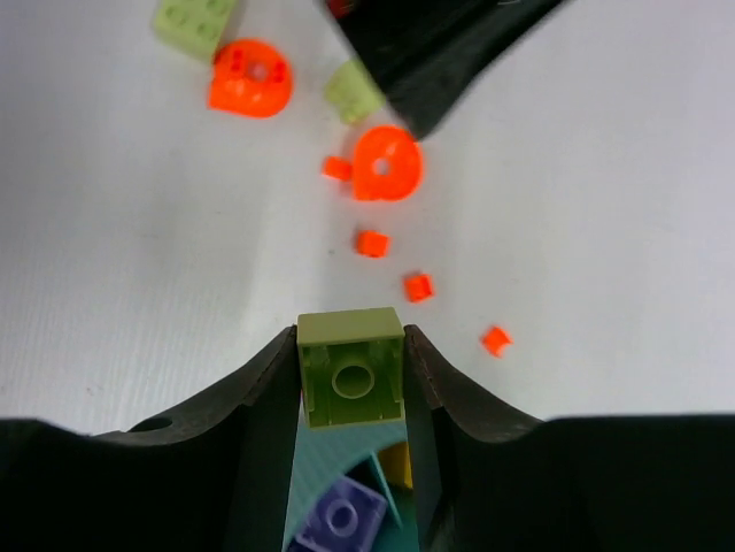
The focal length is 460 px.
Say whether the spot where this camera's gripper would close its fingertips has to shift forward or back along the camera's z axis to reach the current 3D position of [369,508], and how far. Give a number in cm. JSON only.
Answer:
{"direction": "forward", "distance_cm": 5.6}

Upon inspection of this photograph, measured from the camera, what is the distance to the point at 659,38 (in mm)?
402

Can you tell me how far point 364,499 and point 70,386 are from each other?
165 mm

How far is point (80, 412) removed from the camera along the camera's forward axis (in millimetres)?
240

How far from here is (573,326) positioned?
369 mm

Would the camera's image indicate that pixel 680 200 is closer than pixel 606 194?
No

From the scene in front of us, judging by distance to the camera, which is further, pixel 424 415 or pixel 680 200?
pixel 680 200

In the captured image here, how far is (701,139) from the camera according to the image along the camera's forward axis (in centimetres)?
42.7

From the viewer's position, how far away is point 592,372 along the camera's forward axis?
0.377 m

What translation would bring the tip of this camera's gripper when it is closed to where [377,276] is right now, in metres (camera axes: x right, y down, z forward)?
(0.010, -0.021, 0.153)

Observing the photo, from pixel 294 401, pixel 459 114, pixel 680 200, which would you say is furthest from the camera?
pixel 680 200

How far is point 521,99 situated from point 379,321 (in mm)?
278

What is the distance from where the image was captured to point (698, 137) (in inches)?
16.74

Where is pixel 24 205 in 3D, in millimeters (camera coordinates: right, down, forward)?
(-176, -38, 229)

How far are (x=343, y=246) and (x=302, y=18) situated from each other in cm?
14.4

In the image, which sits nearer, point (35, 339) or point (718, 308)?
point (35, 339)

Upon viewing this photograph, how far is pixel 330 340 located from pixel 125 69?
210 mm

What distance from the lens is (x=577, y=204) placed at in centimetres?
36.8

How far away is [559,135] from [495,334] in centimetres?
16.8

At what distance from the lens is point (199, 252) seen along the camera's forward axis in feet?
0.855

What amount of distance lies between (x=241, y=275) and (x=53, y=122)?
0.124m

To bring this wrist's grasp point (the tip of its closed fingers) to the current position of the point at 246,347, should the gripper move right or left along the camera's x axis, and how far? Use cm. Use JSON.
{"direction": "left", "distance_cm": 6.9}

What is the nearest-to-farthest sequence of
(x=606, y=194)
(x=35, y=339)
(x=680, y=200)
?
(x=35, y=339)
(x=606, y=194)
(x=680, y=200)

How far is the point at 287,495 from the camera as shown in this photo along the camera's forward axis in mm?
118

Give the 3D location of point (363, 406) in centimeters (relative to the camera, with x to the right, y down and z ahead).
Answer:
(-0.2, 4.0, 14.4)

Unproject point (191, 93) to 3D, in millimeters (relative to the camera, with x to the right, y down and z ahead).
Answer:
(-102, -106, 257)

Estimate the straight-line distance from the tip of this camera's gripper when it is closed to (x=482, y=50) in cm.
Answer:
10.7
